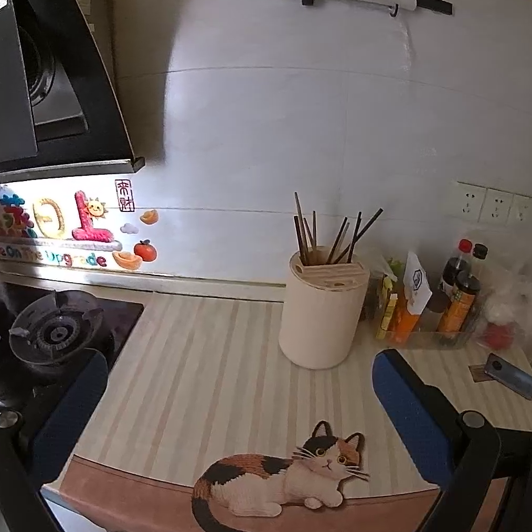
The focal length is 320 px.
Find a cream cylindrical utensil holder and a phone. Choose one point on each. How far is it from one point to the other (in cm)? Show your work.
Cream cylindrical utensil holder: pixel (324, 297), depth ~ 47.1 cm
Phone: pixel (496, 368), depth ~ 48.9 cm
Difference in the image plane ~ 45.5 cm
Depth difference = 48.9 - 47.1 = 1.8 cm
Total distance = sqrt(difference in the image plane**2 + depth difference**2) = sqrt(45.5**2 + 1.8**2) = 45.5 cm
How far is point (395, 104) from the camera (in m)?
0.473
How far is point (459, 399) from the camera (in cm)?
45.5
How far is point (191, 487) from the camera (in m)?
0.370
